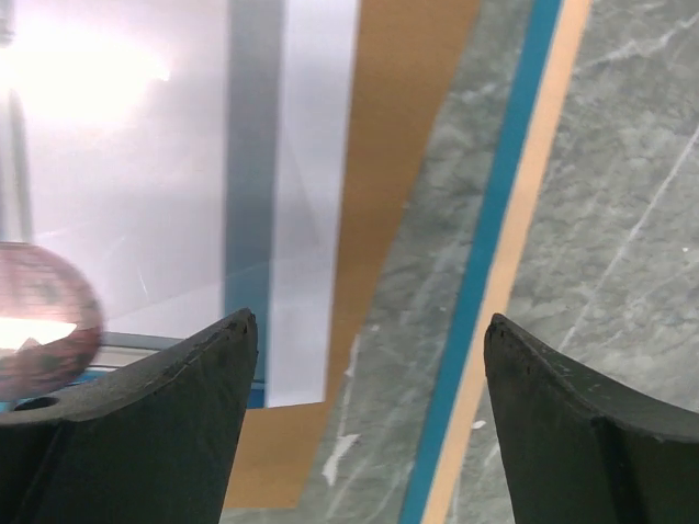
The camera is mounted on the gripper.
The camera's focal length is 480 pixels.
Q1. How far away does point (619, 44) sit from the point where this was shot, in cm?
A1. 22.3

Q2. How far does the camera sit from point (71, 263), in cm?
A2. 17.9

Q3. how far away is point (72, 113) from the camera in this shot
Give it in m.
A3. 0.165

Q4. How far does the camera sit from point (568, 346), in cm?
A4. 27.3

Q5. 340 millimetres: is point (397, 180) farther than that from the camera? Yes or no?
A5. No

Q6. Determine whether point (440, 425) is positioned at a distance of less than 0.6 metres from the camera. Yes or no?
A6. Yes

